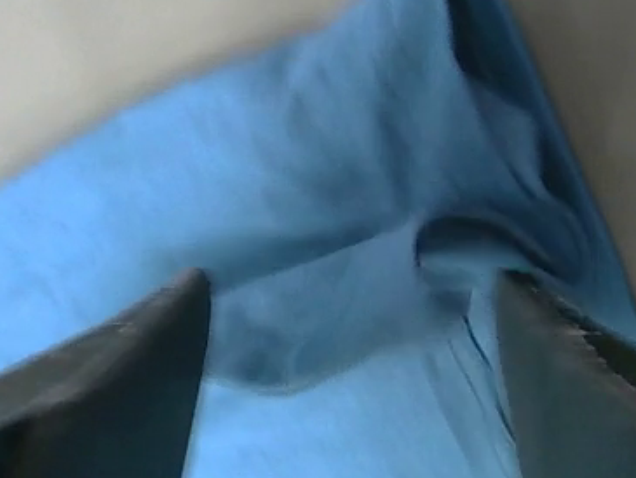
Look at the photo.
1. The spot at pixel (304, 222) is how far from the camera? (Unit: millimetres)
178 millimeters.
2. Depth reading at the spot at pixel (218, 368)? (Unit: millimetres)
206 millimeters.
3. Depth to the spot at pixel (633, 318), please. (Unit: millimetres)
138 millimeters.
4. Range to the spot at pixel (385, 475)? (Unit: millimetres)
187 millimeters.
